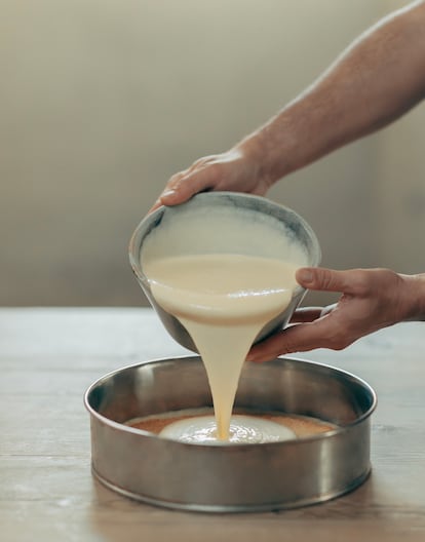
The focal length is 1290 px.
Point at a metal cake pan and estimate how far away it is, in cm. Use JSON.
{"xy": [230, 463], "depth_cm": 112.7}
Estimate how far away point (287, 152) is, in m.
1.649
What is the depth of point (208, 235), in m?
1.382
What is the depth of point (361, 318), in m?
1.297
